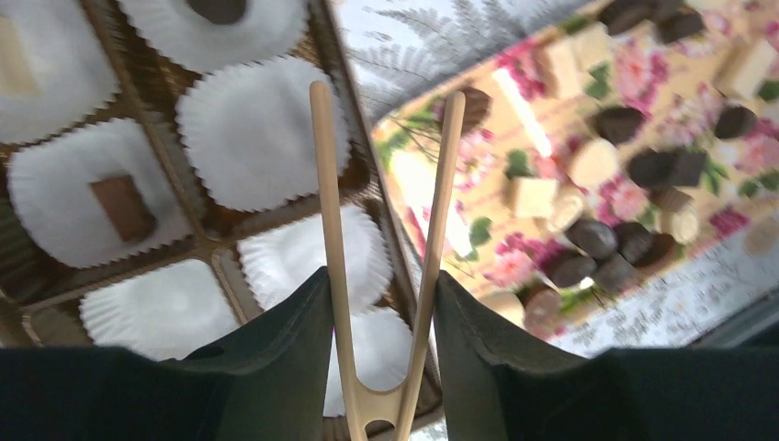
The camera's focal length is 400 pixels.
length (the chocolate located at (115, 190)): 3.6cm
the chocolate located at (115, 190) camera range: 20.9cm
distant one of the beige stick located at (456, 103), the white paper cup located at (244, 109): The white paper cup
